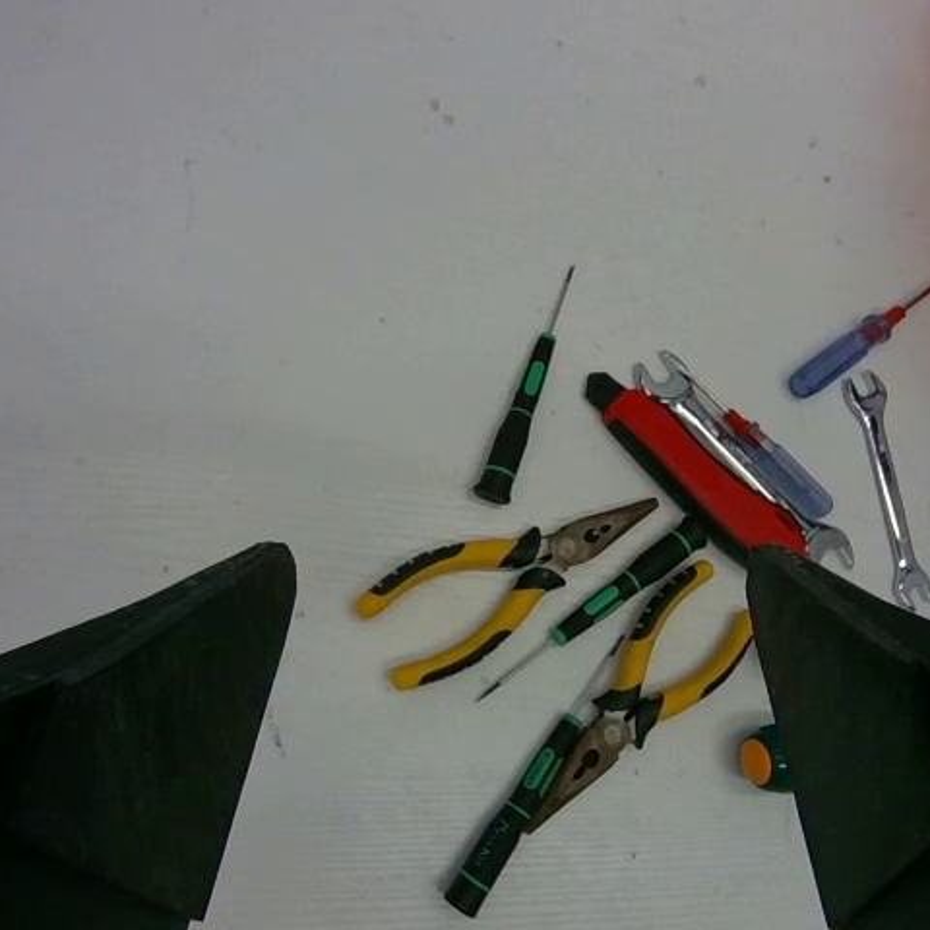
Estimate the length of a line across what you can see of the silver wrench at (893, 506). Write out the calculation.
True span: about 12.8 cm
Opposite edges: (864, 391), (915, 594)
Span in pixels = sqrt((915 - 864)^2 + (594 - 391)^2) = 209 px
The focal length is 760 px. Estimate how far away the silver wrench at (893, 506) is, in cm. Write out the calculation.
Distance from the camera = focal length * true span / span in pixels = 760 * 12.8 / 209 = 46.5 cm
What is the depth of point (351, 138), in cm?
40.7
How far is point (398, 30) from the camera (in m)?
0.431
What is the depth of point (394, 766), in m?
0.344
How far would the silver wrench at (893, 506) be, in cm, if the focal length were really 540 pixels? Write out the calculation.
Distance from the camera = focal length * true span / span in pixels = 540 * 12.8 / 209 = 33.1 cm
